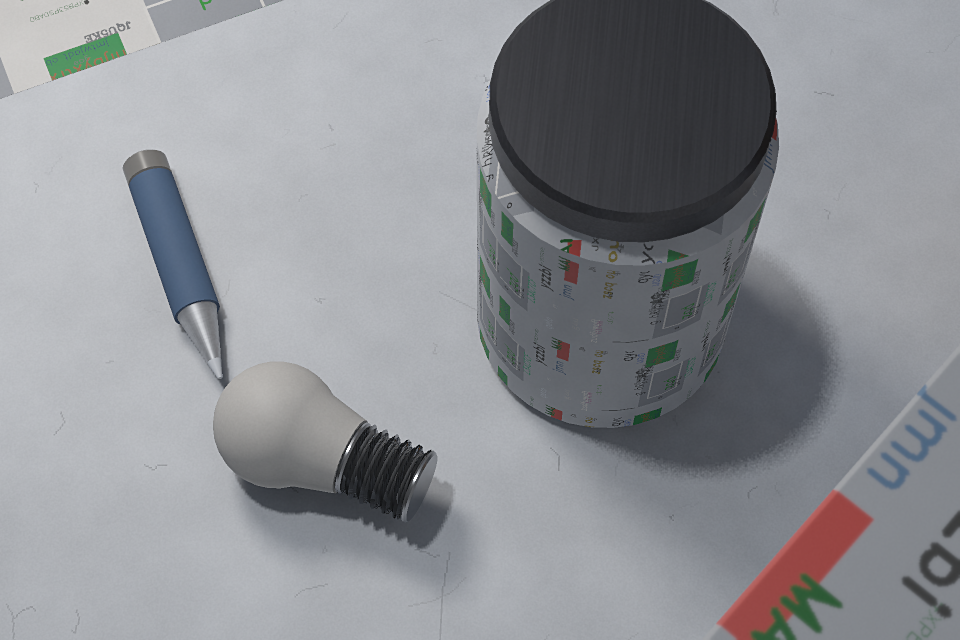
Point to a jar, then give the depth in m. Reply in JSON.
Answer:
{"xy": [618, 202], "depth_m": 0.465}

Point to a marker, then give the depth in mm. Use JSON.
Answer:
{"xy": [175, 251], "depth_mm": 603}

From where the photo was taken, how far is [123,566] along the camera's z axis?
0.570m

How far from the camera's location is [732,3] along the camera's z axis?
2.201ft

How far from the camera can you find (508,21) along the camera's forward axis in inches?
26.26

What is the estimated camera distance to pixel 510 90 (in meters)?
0.481

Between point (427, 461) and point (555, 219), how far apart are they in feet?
0.368

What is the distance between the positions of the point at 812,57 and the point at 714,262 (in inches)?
7.70

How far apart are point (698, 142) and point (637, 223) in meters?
0.030

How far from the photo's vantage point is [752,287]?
0.616m

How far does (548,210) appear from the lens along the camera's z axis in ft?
1.557

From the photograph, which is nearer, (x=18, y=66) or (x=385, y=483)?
(x=385, y=483)

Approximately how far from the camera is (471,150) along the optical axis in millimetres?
641

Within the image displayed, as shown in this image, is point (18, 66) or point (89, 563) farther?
point (18, 66)

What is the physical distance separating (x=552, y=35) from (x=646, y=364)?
0.113 metres

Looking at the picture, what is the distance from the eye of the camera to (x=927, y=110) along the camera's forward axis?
0.649 metres

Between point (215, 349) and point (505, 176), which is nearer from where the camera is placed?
point (505, 176)

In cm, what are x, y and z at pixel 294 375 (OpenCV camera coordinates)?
(-6.0, 1.8, 55.9)

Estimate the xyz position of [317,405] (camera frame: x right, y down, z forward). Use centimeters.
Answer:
(-5.3, 2.8, 55.6)
